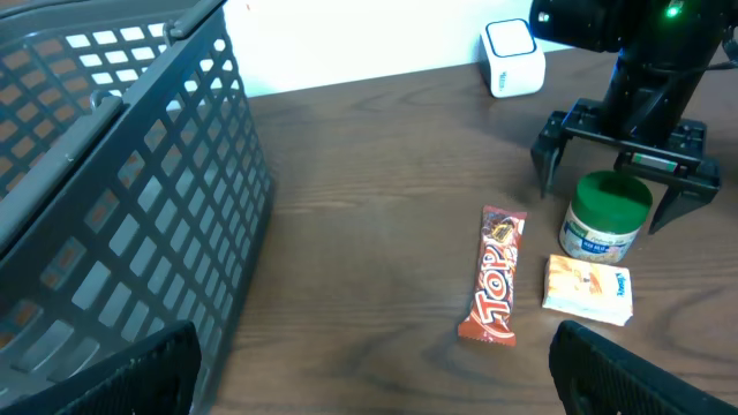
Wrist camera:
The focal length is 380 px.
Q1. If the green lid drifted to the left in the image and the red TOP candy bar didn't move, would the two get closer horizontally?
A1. yes

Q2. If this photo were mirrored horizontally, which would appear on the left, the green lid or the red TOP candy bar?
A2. the green lid

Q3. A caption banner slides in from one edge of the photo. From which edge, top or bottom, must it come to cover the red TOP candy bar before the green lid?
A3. bottom

